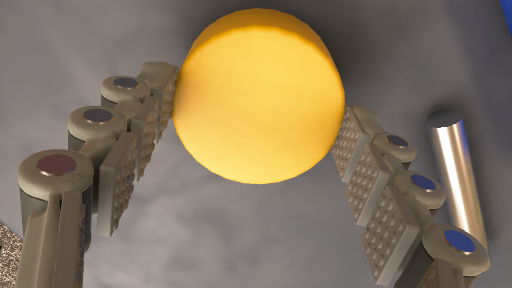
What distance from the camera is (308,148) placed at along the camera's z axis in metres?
0.169

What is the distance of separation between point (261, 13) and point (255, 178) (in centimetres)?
6.9

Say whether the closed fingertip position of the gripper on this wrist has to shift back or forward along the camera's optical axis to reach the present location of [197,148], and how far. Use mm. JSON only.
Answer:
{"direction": "forward", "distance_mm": 20}

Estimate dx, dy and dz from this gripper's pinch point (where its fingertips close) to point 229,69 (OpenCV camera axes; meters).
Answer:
(-0.011, -0.023, 0.002)

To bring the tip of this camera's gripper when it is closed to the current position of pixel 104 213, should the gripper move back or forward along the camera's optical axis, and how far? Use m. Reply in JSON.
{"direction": "back", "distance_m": 0.050}

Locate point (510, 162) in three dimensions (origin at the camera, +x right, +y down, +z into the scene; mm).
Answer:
(131, 10, 209)

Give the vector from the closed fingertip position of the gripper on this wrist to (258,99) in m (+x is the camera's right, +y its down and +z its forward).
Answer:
(0.000, -0.012, 0.008)

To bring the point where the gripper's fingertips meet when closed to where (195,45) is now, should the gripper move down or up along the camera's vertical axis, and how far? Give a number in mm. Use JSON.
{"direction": "up", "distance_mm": 33}

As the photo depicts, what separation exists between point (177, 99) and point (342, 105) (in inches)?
2.55

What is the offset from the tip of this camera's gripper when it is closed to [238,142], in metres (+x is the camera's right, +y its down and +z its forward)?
(-0.008, 0.005, 0.018)

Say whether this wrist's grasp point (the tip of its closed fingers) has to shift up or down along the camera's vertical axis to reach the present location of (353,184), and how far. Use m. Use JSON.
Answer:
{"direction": "down", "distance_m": 0.019}

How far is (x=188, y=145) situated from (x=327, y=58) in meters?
0.066

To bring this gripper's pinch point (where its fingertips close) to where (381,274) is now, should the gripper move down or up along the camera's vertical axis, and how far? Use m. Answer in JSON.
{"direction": "down", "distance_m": 0.041}

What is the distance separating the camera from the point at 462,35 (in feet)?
0.580

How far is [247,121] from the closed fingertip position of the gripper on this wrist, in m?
0.014

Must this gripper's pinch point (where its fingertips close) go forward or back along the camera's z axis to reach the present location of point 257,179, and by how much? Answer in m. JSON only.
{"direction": "forward", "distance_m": 0.027}

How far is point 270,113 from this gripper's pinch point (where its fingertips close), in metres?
0.014

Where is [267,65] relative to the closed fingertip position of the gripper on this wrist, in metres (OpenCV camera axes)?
(0.003, -0.024, 0.001)

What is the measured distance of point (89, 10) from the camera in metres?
0.174

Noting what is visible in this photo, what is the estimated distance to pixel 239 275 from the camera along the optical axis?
0.254 metres
